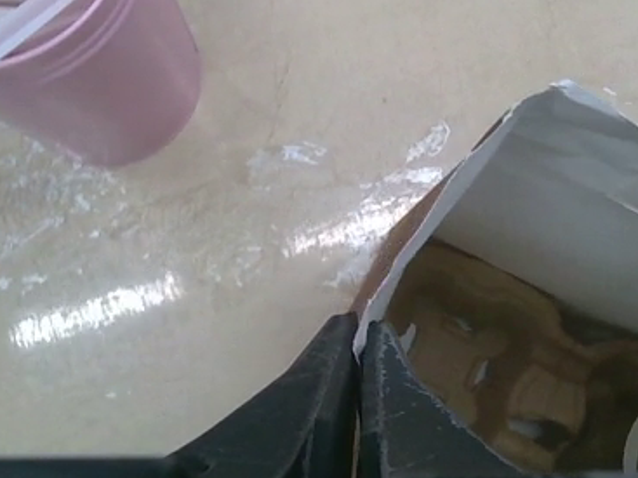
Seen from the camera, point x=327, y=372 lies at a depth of 10.7 centimeters.
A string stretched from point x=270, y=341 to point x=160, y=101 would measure 14.0 centimeters.
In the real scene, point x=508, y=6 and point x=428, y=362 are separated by 22.1 centimeters, point to point.
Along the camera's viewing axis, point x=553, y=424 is 34.5 centimeters out.
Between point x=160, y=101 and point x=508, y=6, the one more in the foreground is point x=160, y=101.
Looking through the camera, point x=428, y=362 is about 36.5 centimeters away.
